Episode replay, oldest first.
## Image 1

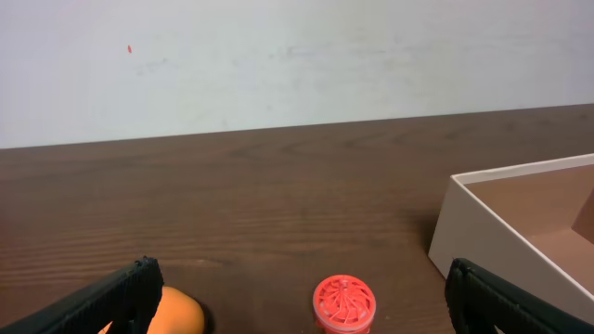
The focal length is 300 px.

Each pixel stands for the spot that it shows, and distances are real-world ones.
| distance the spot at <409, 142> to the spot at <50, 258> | 54.0 centimeters. |
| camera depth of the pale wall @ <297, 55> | 55.1 centimeters. |
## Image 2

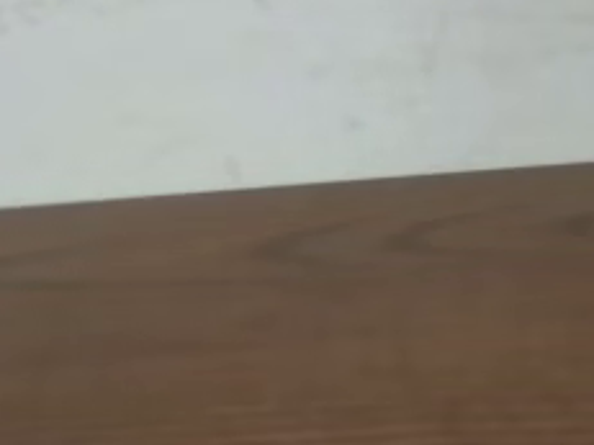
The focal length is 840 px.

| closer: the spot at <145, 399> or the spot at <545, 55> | The spot at <145, 399>. |
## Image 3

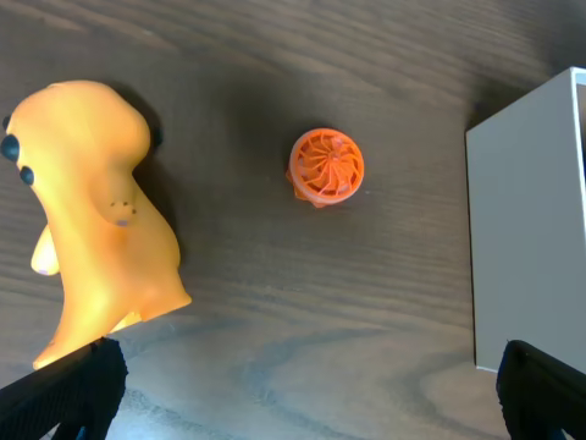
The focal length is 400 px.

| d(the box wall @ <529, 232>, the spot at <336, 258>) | 12.6 centimeters. |
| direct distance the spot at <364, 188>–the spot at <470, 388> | 16.6 centimeters. |
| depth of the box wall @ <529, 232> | 24.7 centimeters. |
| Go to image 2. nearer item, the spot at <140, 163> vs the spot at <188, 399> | The spot at <188, 399>. |
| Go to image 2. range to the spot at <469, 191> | 58.4 centimeters. |
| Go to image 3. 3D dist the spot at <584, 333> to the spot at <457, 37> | 26.1 centimeters. |
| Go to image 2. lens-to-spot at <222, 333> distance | 45.9 centimeters. |
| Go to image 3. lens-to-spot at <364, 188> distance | 29.6 centimeters. |
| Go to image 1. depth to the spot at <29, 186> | 45.4 centimeters. |
